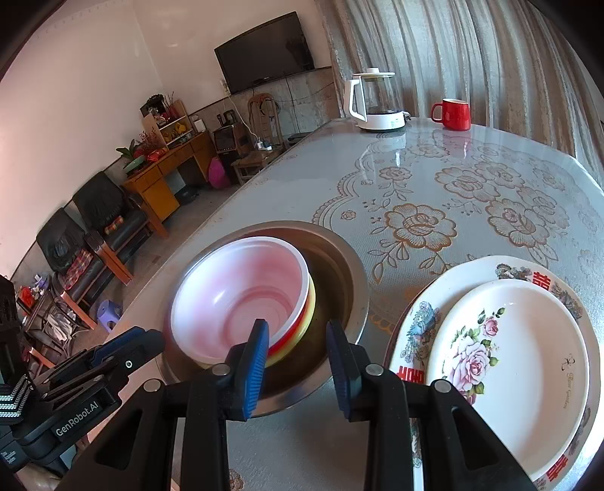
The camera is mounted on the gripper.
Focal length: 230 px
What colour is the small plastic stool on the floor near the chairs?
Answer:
The small stool is purple-blue.
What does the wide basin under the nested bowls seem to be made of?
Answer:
It seems to be made of shiny metal, probably stainless steel.
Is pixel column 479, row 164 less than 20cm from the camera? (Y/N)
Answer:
N
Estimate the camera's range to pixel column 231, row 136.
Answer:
approx. 219.0cm
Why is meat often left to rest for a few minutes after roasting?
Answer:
So it keeps its juices
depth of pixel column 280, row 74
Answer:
approx. 155.7cm
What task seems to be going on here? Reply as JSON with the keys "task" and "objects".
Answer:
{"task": "handling or stacking dishes on a table with a robot gripper", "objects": ["bowls", "basin", "plates"]}
